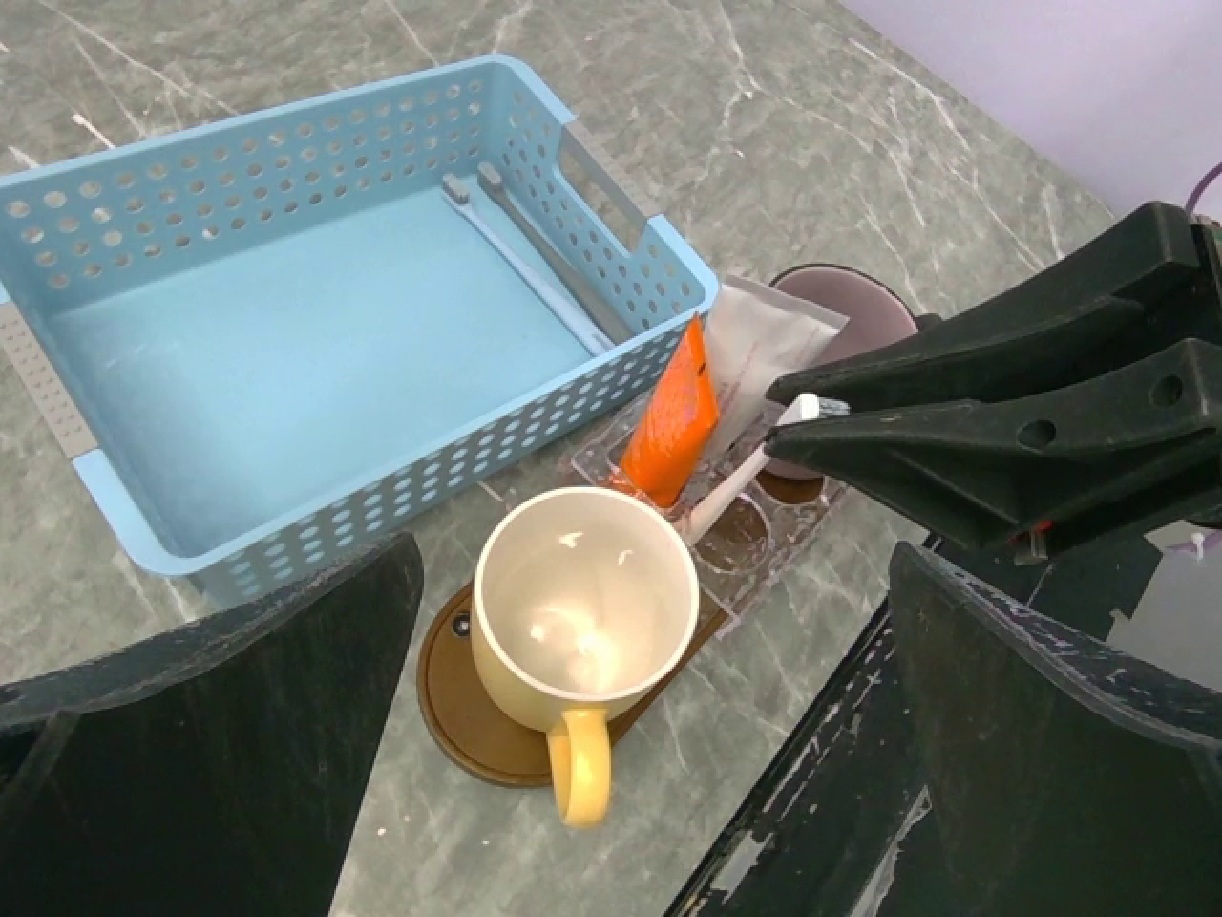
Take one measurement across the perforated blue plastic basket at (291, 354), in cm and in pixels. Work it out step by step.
Physical span ≈ 29.7 cm
Edge pixels: (51, 426), (582, 135)
Span in the image = √((582 - 51)² + (426 - 135)²) = 606 px
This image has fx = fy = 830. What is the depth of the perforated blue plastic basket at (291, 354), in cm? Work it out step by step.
Distance = focal length · physical span / span in the image = 830 · 29.7 / 606 = 40.7 cm
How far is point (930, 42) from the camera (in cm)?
76.7
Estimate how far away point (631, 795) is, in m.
0.387
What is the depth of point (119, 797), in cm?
7.2
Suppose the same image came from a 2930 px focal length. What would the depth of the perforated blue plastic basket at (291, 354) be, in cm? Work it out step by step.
Distance = focal length · physical span / span in the image = 2930 · 29.7 / 606 = 143.6 cm
